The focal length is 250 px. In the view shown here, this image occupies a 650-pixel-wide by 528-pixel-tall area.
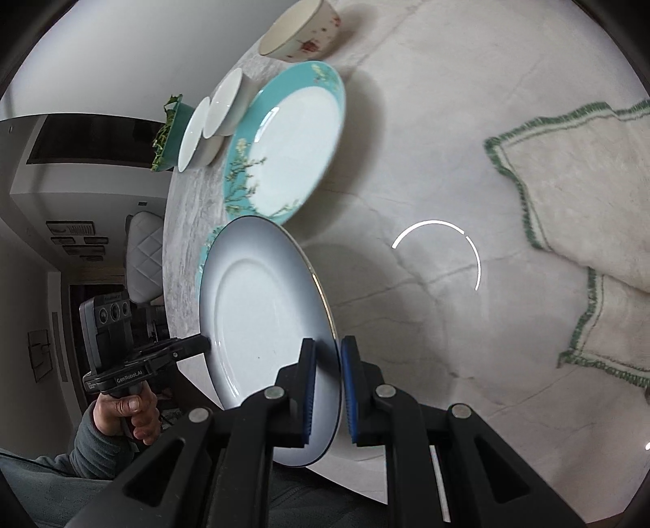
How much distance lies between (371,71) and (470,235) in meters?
0.18

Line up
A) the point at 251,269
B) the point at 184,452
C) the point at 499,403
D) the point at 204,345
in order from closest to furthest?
the point at 184,452 → the point at 499,403 → the point at 251,269 → the point at 204,345

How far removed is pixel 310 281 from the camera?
0.14 m

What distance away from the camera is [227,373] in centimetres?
22.9

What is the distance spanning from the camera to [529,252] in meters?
0.11

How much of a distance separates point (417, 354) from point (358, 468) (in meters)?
0.14

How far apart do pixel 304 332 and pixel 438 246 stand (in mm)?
102

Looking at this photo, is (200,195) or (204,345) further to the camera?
(200,195)

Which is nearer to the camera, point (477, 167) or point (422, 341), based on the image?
point (477, 167)

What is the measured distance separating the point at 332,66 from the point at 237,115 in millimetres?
140

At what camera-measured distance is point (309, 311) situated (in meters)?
0.14

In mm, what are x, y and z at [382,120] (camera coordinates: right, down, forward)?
(47, -130, 172)

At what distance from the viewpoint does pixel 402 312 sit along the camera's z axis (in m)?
0.17

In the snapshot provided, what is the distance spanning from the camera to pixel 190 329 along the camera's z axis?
478mm

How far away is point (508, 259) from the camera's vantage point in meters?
0.12

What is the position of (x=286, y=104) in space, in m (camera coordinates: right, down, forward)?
(-0.046, -0.209, 0.246)

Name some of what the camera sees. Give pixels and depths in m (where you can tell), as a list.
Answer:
- floral bowl (300, 32)
- green plant pot (174, 130): 0.440 m
- green-edged cloth (581, 202)

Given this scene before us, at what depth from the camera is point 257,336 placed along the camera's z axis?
19.0cm
